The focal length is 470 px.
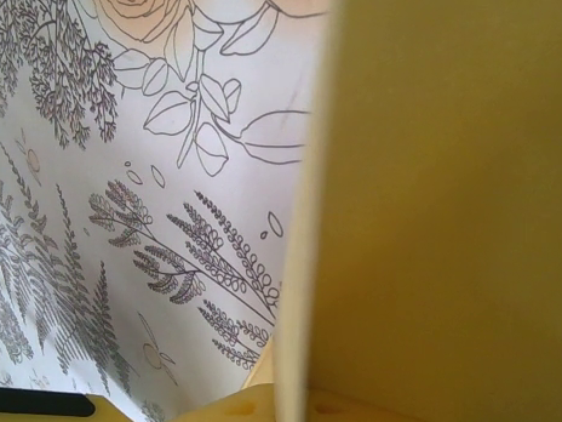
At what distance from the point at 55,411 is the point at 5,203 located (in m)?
0.105

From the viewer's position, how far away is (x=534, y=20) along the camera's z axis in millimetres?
48

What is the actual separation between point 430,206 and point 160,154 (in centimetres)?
6.0

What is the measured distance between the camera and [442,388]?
0.067 meters

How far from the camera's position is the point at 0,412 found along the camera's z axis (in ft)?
0.359

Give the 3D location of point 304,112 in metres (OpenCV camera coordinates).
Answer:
(0.003, -0.014, 0.070)

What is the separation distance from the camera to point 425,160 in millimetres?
59

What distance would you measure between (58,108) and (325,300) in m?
0.093

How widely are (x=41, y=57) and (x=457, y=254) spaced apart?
117 millimetres

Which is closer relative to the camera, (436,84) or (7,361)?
(436,84)

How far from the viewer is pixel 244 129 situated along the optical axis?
80 mm

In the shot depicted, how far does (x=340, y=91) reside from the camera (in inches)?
2.52

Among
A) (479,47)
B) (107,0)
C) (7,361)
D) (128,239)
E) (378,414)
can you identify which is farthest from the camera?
(7,361)

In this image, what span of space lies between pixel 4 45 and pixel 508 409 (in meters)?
0.156

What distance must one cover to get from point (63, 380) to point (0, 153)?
0.102 metres

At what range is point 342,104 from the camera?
0.212 ft

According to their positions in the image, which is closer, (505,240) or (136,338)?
(505,240)

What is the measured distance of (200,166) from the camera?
0.091 meters

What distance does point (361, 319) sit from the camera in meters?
0.073

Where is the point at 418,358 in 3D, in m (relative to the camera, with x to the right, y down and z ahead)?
(0.020, 0.022, 0.069)

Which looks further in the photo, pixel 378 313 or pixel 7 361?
pixel 7 361

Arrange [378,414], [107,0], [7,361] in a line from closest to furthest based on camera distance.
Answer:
[378,414] < [107,0] < [7,361]

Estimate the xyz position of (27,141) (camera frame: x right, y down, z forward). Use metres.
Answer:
(-0.080, -0.022, 0.149)
